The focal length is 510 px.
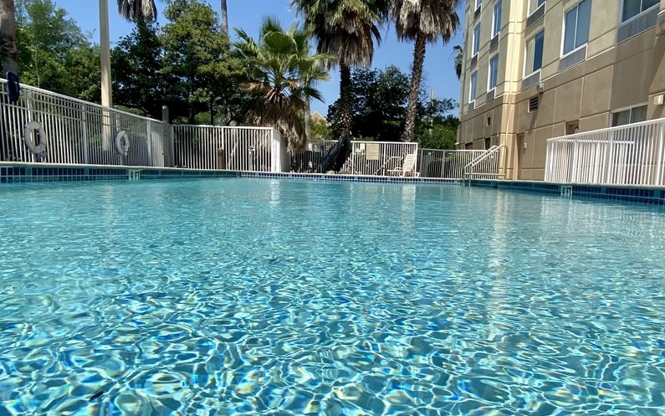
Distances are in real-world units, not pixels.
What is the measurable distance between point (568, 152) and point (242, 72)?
1277 cm

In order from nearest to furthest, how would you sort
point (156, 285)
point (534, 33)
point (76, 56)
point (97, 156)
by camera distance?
1. point (156, 285)
2. point (97, 156)
3. point (534, 33)
4. point (76, 56)

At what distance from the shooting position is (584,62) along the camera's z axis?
45.1ft

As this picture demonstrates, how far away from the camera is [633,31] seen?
11.7m

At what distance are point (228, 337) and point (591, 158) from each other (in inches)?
415

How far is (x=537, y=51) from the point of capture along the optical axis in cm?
1750

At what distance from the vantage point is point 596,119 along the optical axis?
13.0m

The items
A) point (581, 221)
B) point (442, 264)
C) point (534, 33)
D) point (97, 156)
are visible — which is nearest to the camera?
point (442, 264)

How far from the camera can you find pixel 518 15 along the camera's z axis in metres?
18.6

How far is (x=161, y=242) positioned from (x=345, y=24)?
16387mm

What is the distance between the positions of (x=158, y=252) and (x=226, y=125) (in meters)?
19.8

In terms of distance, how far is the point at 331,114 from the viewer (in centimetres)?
2620

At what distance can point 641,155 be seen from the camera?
8849mm

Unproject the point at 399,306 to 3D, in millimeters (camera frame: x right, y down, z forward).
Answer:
(298, 438, 2198)

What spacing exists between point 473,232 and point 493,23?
1925 cm

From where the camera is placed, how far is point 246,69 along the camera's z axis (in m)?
19.8

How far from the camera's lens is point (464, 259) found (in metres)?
3.31

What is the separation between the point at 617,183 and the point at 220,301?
30.3ft

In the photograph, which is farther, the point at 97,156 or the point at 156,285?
the point at 97,156

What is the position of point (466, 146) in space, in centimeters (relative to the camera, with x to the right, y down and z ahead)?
(645, -293, 2424)

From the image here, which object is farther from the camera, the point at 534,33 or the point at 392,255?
the point at 534,33

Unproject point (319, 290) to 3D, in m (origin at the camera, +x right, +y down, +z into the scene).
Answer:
(-0.06, 0.41, 2.46)
